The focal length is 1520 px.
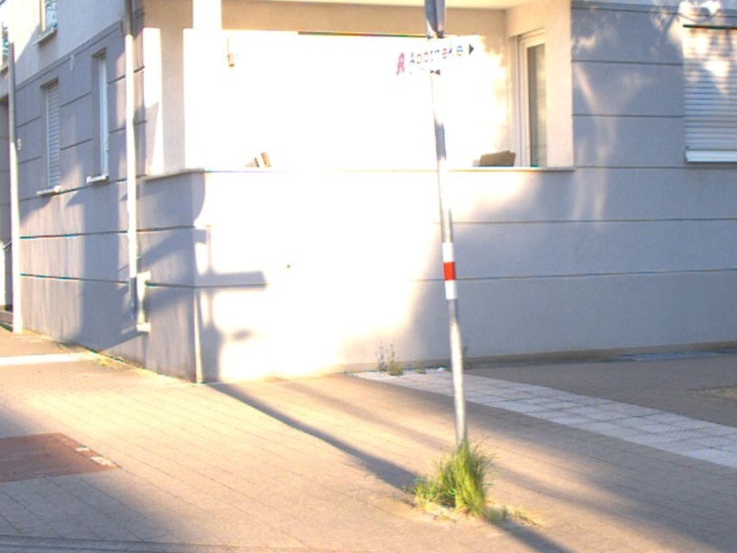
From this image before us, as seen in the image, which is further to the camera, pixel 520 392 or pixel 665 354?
pixel 665 354

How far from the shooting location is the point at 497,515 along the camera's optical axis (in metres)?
7.60

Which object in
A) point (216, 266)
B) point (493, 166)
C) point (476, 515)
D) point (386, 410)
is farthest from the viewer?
point (493, 166)

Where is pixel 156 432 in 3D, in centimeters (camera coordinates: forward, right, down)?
(1054, -146, 102)

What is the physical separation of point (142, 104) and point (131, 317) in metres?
2.16

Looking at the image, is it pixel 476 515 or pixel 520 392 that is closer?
pixel 476 515

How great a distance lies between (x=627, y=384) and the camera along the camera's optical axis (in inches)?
480

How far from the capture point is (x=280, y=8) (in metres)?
15.2

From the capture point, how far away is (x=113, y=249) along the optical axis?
53.9ft

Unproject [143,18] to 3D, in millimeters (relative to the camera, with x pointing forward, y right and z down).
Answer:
(14898, -2219, -2423)

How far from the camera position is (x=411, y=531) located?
7.49 metres

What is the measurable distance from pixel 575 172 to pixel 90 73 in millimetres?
5912

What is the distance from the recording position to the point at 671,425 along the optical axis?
10.3 m

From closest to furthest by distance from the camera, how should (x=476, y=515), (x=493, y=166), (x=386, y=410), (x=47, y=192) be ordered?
(x=476, y=515), (x=386, y=410), (x=493, y=166), (x=47, y=192)

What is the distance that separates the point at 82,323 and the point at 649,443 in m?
9.84

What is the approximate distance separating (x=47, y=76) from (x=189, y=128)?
5.52 meters

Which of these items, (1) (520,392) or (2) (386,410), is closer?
(2) (386,410)

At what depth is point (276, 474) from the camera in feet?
29.4

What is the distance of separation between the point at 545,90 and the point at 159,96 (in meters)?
4.21

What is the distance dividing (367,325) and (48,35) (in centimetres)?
790

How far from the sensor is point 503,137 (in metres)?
16.1

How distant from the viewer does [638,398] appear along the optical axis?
11.4 metres

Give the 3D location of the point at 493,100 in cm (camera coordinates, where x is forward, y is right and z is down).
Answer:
(1609, 133, -179)
